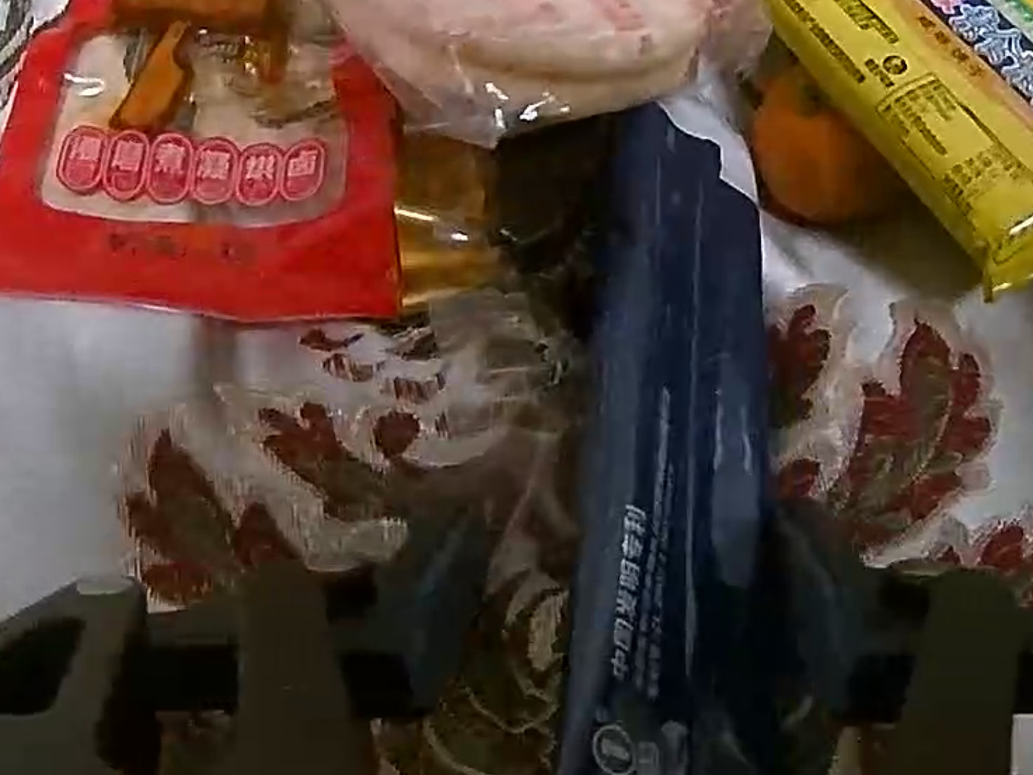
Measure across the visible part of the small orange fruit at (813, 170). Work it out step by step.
Actual size ≈ 3.5 cm
Edge pixels: (744, 92), (860, 223)
Apparent size = √((860 - 744)² + (223 - 92)²) = 175 px
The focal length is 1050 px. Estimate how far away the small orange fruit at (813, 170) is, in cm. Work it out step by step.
Depth = focal length · actual size / apparent size = 1050 · 3.5 / 175 = 21.0 cm
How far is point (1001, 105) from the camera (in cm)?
18.5
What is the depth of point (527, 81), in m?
0.167
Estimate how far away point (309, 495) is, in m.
0.156
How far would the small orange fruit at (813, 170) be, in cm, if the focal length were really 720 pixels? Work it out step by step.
Depth = focal length · actual size / apparent size = 720 · 3.5 / 175 = 14.4 cm
